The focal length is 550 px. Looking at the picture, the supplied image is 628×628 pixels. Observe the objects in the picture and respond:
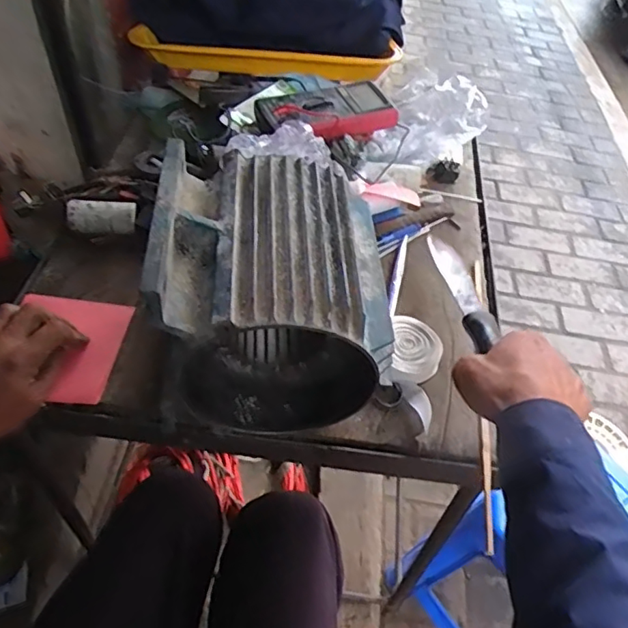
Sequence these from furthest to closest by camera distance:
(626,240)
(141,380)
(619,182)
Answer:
(619,182), (626,240), (141,380)

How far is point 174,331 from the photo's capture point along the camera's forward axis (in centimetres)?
39.5

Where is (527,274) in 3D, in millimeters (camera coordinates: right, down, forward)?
(769, -142, 1970)

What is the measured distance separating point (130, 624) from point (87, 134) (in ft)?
2.380

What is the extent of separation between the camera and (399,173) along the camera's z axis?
2.407 feet

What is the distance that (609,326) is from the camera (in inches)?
72.65

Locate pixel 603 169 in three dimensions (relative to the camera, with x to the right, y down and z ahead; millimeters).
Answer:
(1329, -662, 2504)

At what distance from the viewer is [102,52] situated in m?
0.857

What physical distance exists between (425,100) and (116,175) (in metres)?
0.455

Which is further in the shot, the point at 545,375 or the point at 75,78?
the point at 75,78

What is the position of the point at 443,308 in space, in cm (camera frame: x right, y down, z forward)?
(15.1, -0.7, 63.8)

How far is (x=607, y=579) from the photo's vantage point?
0.939 ft

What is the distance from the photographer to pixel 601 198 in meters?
2.341

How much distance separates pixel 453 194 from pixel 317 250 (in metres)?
0.415

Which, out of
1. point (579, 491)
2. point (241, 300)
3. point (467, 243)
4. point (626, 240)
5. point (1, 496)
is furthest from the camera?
point (626, 240)

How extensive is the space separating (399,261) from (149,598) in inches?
19.16

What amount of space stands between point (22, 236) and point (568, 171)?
228.3cm

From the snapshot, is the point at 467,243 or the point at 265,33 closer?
the point at 467,243

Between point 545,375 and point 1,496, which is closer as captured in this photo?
point 545,375

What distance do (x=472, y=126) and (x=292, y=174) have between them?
0.395 m

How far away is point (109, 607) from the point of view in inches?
23.63

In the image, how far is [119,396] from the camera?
54.2 cm

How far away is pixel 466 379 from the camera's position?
0.419 meters
